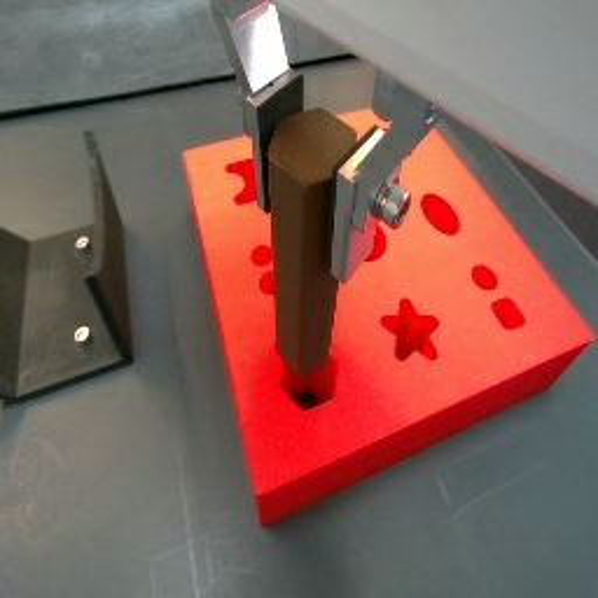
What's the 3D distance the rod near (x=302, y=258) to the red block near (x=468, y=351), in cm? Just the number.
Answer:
14.1
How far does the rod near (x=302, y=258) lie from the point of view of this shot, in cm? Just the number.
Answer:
13.8
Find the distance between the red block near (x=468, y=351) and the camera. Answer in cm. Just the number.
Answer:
22.5
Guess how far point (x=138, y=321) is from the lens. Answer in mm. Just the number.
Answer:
287
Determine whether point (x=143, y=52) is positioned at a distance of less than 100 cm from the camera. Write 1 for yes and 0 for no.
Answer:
1
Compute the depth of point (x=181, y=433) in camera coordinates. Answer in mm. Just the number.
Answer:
245
